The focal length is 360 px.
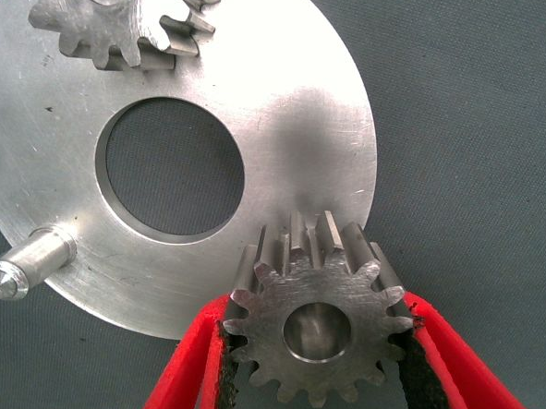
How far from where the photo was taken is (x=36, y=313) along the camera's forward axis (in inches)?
5.87

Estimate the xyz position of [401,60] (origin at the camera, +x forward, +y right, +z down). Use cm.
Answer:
(11.0, 4.0, -4.5)

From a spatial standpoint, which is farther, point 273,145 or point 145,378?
point 145,378

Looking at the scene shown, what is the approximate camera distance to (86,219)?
12.7cm

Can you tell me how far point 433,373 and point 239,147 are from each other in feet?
0.271

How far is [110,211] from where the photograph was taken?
12.6 centimetres

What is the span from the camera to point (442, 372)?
64 millimetres

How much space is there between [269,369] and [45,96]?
0.347 feet

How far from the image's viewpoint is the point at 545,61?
10.9 cm

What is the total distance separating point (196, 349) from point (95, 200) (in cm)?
7.6

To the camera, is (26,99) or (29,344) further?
(29,344)

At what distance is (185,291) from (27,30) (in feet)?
0.317

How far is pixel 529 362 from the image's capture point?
0.484 feet

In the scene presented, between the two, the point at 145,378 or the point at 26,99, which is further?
the point at 145,378

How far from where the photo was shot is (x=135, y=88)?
11.2cm

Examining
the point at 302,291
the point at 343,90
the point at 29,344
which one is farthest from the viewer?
the point at 29,344

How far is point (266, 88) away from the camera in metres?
0.109

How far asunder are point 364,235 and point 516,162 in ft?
0.248

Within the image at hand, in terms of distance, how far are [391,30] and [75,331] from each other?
16.7 cm

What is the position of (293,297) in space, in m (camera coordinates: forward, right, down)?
(0.074, 0.004, 0.020)

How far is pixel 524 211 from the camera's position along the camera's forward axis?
4.93 inches

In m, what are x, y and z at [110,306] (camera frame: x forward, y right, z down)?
(0.140, -0.064, 0.040)

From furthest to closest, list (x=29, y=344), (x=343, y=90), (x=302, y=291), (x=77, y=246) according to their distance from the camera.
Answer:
(x=29, y=344), (x=77, y=246), (x=343, y=90), (x=302, y=291)
